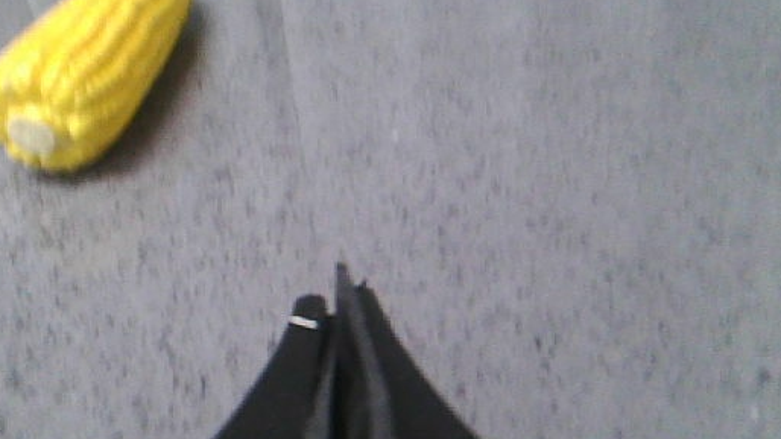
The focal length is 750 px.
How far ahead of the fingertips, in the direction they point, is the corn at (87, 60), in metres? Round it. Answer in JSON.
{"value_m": 0.17}

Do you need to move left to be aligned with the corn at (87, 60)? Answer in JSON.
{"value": true}

